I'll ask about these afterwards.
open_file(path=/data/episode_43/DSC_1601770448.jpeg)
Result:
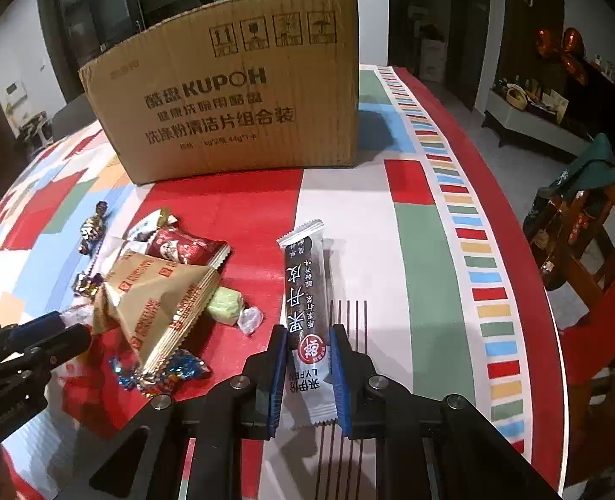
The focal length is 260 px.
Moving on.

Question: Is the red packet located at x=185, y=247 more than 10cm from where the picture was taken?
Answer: yes

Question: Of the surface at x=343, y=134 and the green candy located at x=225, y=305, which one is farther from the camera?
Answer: surface at x=343, y=134

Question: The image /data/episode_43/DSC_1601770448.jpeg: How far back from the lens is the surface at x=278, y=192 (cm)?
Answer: 20.4

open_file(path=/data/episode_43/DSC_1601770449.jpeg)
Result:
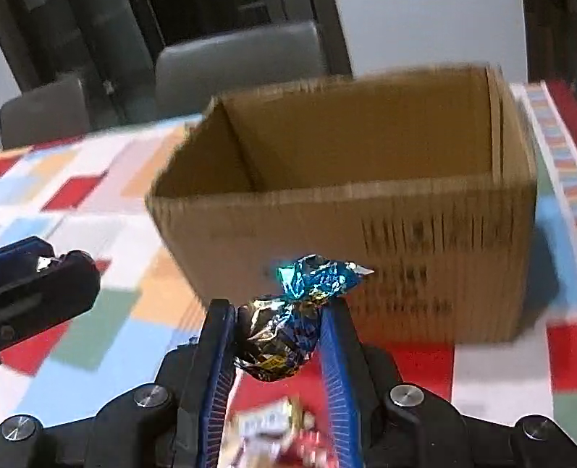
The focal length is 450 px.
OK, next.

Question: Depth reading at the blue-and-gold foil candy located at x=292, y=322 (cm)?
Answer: 11.6

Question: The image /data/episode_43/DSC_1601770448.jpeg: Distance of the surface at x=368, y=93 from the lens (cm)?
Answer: 34.0

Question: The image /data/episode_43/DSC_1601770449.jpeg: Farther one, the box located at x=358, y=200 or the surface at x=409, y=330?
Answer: surface at x=409, y=330

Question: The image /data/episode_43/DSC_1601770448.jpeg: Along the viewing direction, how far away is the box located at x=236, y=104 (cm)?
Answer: 16.9

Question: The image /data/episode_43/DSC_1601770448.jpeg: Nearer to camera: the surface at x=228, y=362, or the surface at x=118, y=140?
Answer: surface at x=228, y=362

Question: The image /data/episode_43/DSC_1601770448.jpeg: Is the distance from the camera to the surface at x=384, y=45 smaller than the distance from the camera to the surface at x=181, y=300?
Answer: no

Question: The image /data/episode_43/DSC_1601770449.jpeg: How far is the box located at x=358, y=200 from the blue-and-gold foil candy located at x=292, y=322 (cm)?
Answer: 12.0

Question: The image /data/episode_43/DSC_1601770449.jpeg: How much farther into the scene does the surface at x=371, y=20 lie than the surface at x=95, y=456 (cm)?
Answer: 120.3

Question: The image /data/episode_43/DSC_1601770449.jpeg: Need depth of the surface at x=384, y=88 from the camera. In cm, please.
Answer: 32.7

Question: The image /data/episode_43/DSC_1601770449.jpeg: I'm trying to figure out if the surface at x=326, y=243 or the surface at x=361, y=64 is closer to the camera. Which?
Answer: surface at x=326, y=243

